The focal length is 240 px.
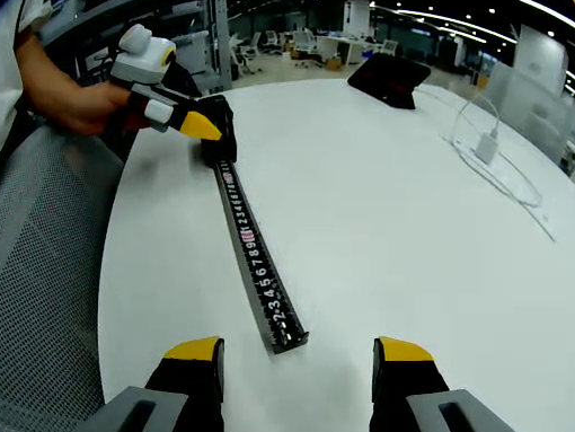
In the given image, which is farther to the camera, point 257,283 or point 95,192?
point 95,192

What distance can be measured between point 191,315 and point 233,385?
6.4cm

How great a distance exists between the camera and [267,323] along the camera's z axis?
15.0cm

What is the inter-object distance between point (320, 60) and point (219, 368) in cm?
473.2

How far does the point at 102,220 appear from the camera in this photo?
0.863 feet

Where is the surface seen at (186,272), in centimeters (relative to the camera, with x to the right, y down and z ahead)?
(-8.9, 4.9, 19.4)

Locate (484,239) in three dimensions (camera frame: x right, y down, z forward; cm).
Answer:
(22.9, 2.6, 20.8)

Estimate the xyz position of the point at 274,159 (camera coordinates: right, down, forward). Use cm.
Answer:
(-1.7, -7.5, 31.0)

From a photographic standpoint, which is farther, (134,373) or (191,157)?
(191,157)

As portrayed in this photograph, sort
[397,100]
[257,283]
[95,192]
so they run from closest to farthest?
[257,283] < [95,192] < [397,100]

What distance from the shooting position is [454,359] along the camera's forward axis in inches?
5.05

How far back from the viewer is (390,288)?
17.9 centimetres

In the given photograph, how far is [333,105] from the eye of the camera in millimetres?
461

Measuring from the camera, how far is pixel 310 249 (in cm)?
20.9

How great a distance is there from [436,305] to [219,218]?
0.222m

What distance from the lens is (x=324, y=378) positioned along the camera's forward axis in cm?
13.3

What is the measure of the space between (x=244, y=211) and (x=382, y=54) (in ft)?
2.103

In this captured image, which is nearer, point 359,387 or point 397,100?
point 359,387

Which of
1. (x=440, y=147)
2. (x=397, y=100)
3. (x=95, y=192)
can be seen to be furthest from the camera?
(x=397, y=100)

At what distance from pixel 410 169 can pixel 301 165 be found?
0.503 ft

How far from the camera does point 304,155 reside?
318 millimetres

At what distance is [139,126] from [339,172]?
10.98 inches

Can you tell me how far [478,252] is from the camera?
197 mm
